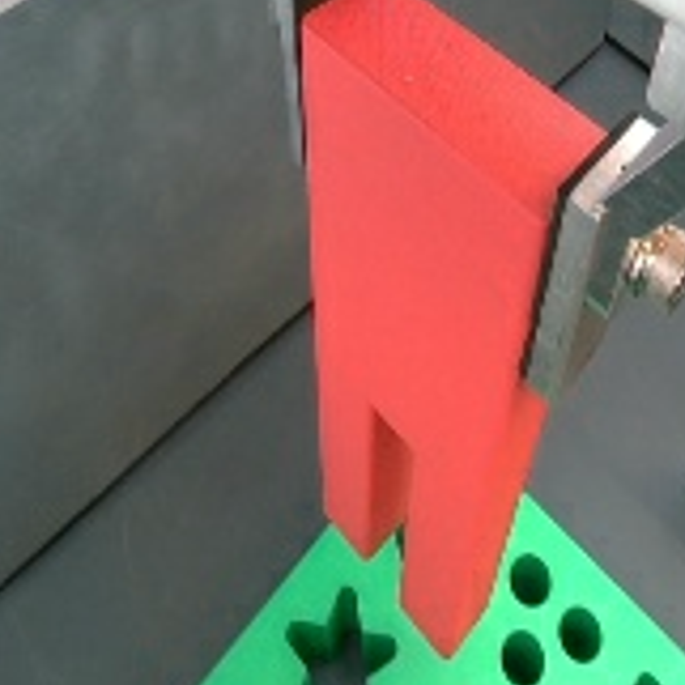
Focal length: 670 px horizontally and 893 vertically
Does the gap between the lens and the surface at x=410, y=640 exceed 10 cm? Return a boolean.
true
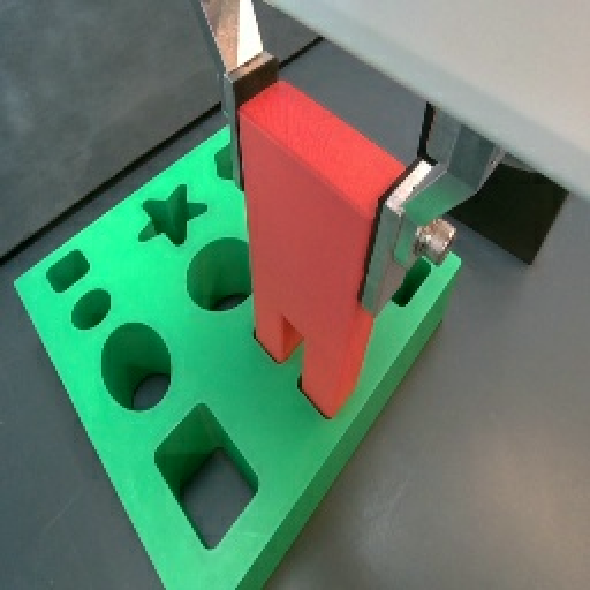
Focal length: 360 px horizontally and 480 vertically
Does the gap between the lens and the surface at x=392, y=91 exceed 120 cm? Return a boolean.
false
